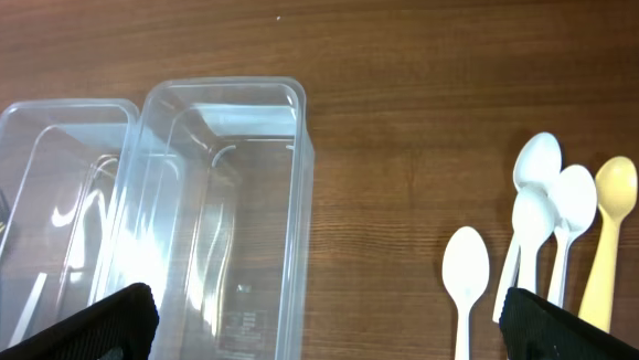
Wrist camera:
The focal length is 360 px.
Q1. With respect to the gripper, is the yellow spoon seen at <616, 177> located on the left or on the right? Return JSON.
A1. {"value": "right"}

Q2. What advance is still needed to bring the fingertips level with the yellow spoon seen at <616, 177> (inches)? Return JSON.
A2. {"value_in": 7.9}

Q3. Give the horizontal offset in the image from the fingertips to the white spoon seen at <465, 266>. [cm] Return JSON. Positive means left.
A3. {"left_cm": -11.2}

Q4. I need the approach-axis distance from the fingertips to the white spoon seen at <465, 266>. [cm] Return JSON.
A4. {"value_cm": 16.5}

